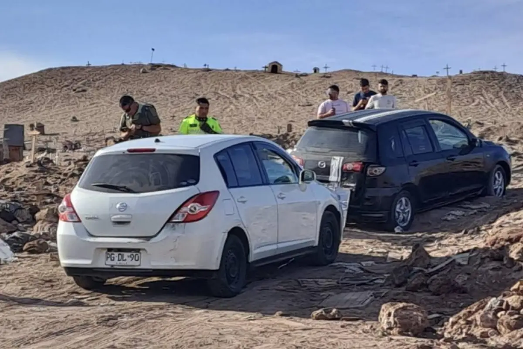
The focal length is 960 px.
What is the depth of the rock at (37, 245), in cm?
1200.8
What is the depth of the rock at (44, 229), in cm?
1322.7
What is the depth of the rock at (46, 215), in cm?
1376.6
